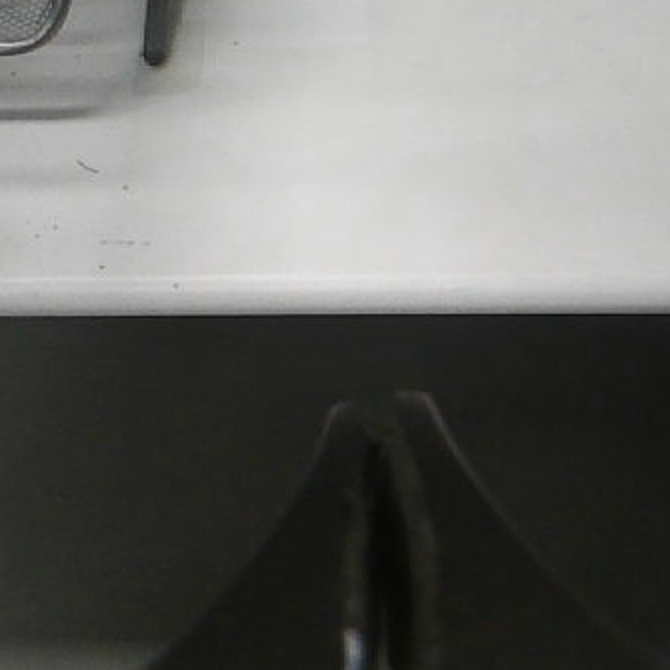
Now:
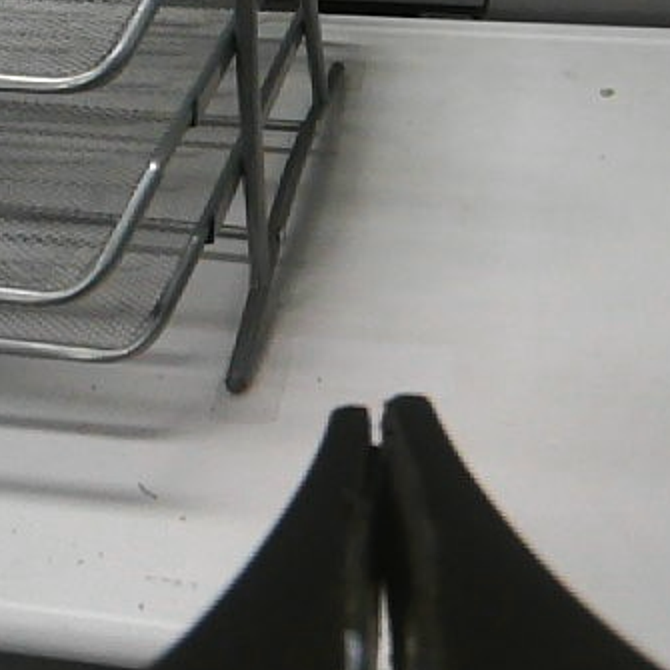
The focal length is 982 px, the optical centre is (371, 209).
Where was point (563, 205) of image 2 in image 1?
out of view
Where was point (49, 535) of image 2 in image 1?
[2, 217]
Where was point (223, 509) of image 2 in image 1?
[161, 175]
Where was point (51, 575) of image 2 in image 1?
[12, 251]
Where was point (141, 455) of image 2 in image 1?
[73, 134]
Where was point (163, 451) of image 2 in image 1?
[94, 128]
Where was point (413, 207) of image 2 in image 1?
out of view
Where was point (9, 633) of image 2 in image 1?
out of view
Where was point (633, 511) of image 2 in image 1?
[538, 130]
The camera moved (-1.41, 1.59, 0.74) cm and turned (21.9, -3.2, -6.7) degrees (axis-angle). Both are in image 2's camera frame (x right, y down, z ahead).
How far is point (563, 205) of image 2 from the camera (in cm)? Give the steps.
Same point in image 1: out of view, so can't triangulate
Depth ~ 54.7 cm
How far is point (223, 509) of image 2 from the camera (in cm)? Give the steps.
Same point in image 1: (161, 175)
Lens distortion: small
Corrected for the turn = (161, 175) rotated by (-21.9, 3.2, 6.7) degrees = (191, 539)
Disparity in x = 191 - 223 = -32 px
Pixels from centre = 191 - 371 = -180 px
Depth = (focal length * move right - pixels from centre * move ahead) / disparity = (982 * (-1.41) - (-180) * 0.74) / (-32) = (-1384.62 - (-133.2)) / (-32) = -1251.42 / (-32) = 39.1 cm
